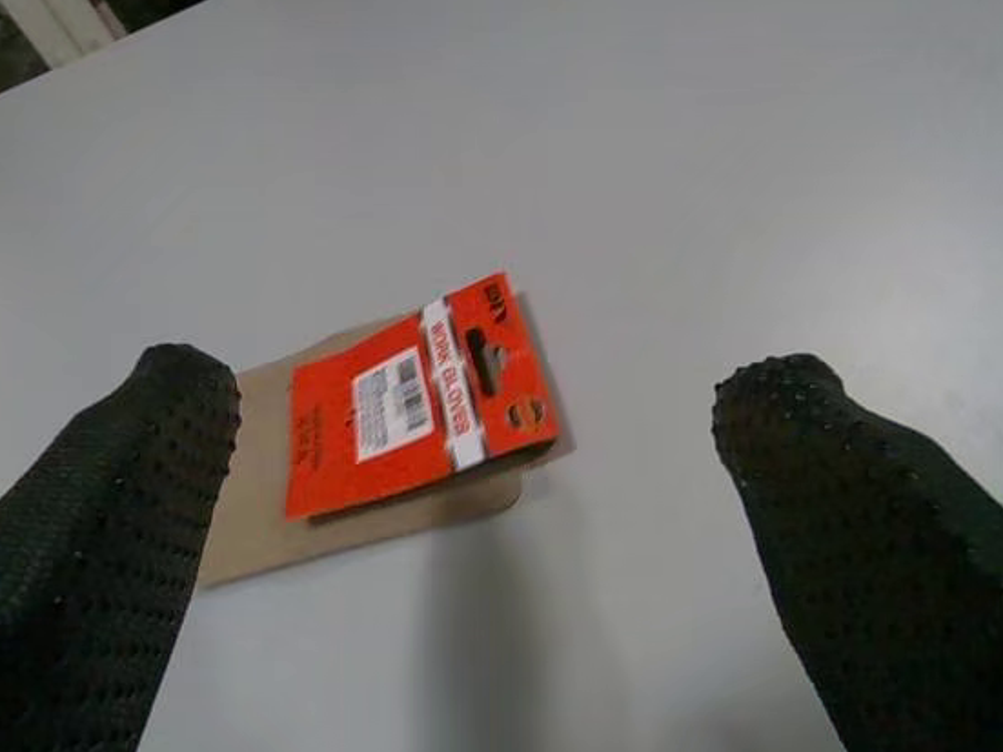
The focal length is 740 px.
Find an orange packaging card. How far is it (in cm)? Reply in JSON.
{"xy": [437, 396], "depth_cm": 18.7}
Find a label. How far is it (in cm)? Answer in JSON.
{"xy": [392, 406], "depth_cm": 19.1}
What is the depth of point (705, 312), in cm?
18.2
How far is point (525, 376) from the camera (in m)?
0.180
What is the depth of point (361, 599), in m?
0.160
